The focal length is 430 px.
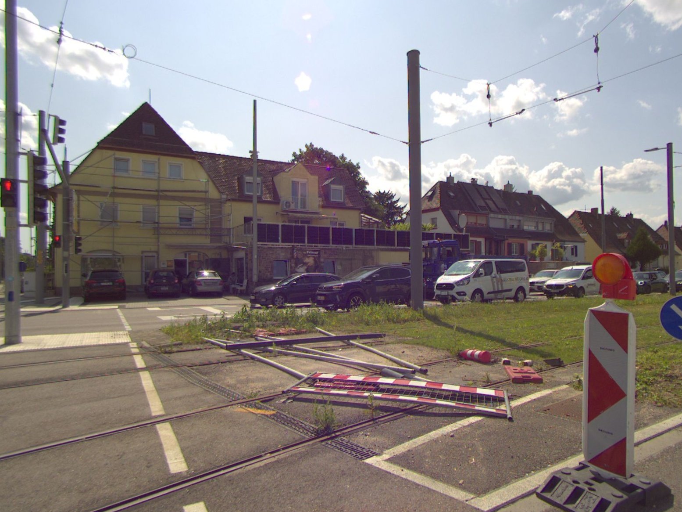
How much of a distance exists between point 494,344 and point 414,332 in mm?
1982

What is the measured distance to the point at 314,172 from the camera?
110 feet

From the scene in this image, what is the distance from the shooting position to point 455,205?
1803 inches

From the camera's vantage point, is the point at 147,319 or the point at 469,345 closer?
the point at 469,345

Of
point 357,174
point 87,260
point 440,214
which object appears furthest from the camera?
point 357,174

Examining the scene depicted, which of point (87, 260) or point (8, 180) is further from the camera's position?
point (87, 260)

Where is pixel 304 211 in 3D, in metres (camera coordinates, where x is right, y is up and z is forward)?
(-2.57, 2.96, 30.39)

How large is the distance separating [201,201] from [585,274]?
79.1 ft

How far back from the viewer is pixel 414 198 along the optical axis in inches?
574

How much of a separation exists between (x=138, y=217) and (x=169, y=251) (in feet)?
9.23

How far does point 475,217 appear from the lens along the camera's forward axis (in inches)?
1791

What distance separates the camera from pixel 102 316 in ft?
45.1

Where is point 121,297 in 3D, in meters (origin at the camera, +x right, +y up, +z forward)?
(-11.25, -2.02, 22.12)

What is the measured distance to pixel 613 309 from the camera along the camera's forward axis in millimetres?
2865

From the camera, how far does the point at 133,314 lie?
14.6 metres

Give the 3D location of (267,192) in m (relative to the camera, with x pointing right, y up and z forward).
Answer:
(-5.48, 4.56, 32.26)

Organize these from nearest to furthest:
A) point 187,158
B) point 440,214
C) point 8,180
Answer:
1. point 8,180
2. point 187,158
3. point 440,214

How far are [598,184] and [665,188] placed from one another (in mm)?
22215

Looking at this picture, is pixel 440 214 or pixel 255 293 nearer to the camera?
pixel 255 293

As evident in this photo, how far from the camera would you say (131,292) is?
79.7 feet

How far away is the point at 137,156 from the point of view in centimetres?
2794

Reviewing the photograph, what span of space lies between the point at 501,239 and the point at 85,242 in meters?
38.6

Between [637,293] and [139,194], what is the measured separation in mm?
29350
